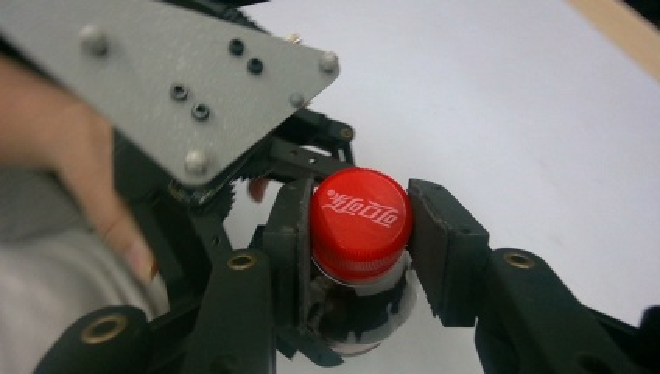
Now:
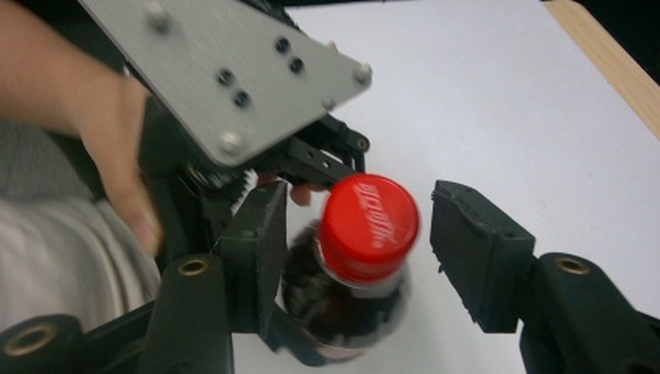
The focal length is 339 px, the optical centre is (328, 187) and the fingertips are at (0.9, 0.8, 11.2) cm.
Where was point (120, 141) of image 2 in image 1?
[96, 169]
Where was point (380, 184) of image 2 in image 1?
[365, 177]
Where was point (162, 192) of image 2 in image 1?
[145, 217]
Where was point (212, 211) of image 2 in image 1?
[202, 228]
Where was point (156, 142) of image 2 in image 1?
[129, 167]
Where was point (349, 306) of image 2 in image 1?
[353, 305]
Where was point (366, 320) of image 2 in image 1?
[375, 314]
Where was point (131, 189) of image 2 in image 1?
[116, 217]
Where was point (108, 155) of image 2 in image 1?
[86, 186]
